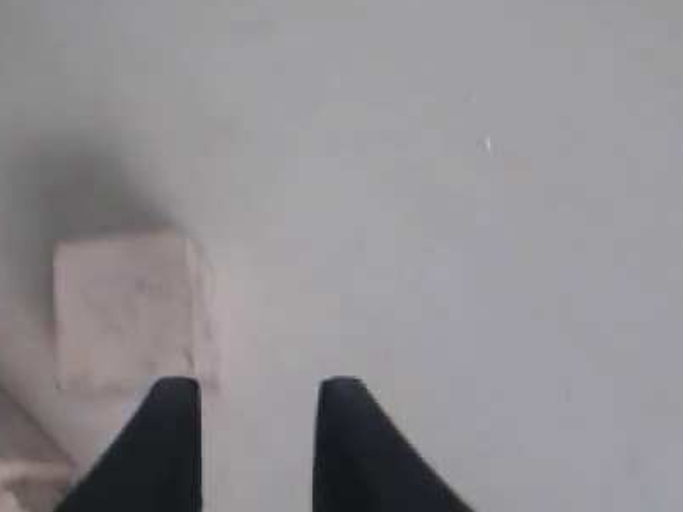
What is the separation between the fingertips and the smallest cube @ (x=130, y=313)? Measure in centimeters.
11.5
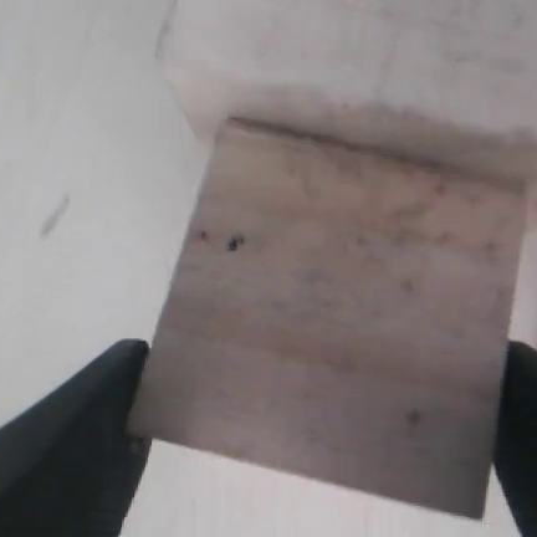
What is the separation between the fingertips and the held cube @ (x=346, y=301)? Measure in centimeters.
2.3
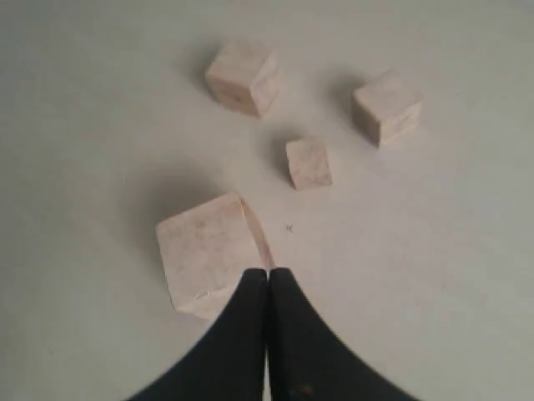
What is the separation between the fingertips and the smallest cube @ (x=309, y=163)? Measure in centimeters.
29.0
